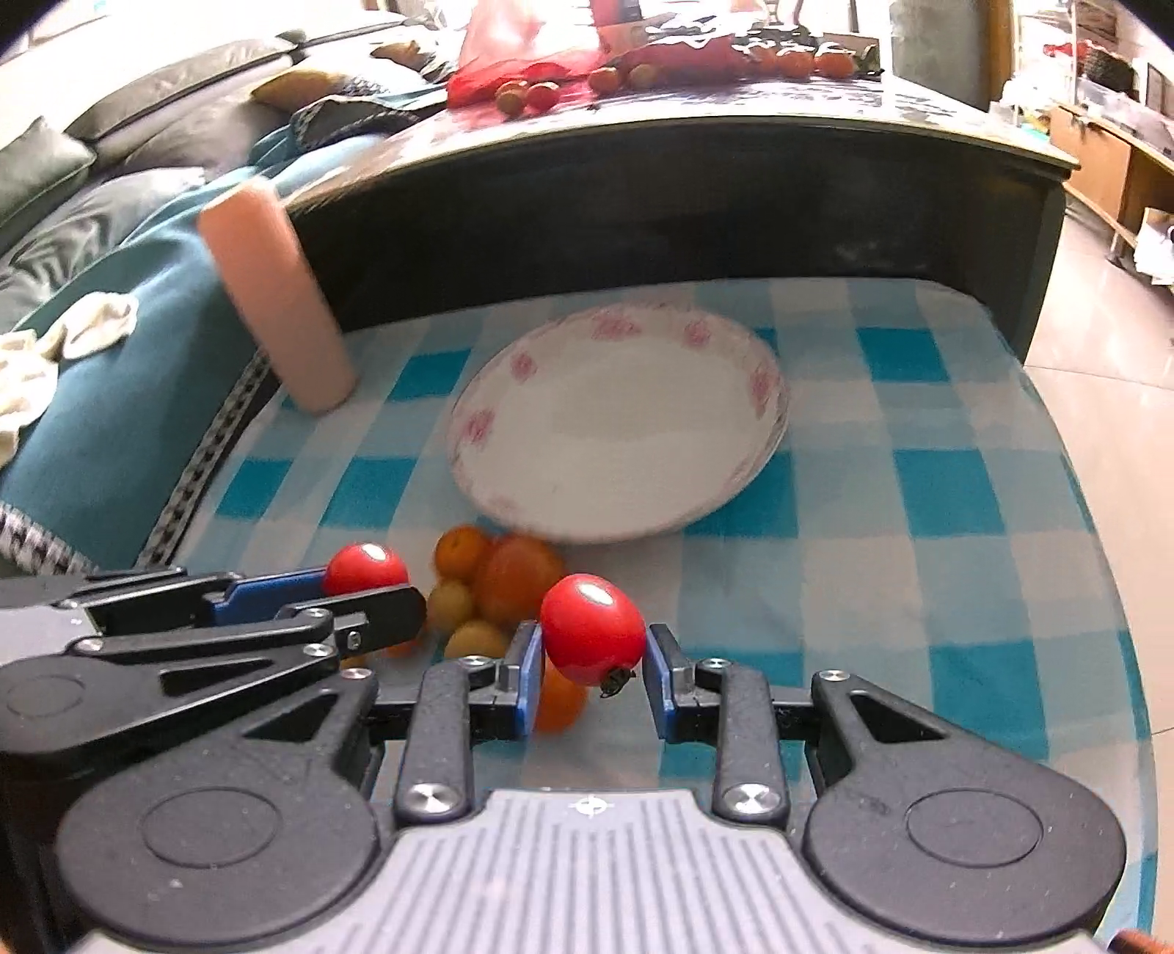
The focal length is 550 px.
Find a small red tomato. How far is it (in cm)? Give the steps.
Position in the image: (593, 630)
Endpoints: (564, 675), (616, 588)
Size in the image = sqrt((616 - 564)^2 + (675 - 588)^2) = 101 px
Real size: about 2.6 cm
Distance from the camera = focal length * real size / size in the image = 550 * 2.6 / 101 = 14.2 cm
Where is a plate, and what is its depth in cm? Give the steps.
Position in the image: (617, 422)
Endpoints: (449, 461), (785, 384)
Size in the image = sqrt((785 - 449)^2 + (461 - 384)^2) = 345 px
Real size: about 17.8 cm
Distance from the camera = focal length * real size / size in the image = 550 * 17.8 / 345 = 28.4 cm
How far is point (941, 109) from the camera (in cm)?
28.4
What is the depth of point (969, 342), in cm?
29.5
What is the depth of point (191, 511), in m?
0.337
